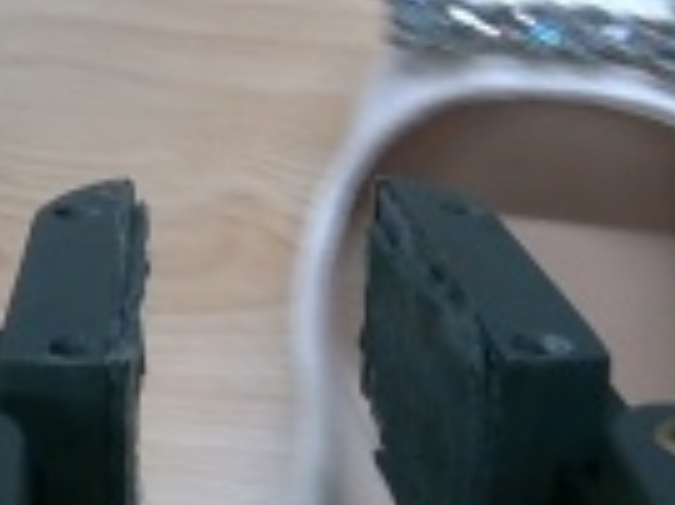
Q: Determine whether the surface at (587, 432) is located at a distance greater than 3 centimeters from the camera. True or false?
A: true
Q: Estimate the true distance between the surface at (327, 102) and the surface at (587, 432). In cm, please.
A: Estimated: 15.6 centimeters.
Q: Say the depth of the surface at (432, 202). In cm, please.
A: Around 10.7 centimeters.
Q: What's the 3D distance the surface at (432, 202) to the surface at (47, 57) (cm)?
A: Approximately 16.0 centimeters.
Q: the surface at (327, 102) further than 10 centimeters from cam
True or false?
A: true
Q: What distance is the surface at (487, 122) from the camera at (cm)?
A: About 21.6 centimeters.
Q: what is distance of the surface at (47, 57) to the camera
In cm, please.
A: Maybe 24.3 centimeters.
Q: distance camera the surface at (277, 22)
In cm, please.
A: 24.0 centimeters, roughly.
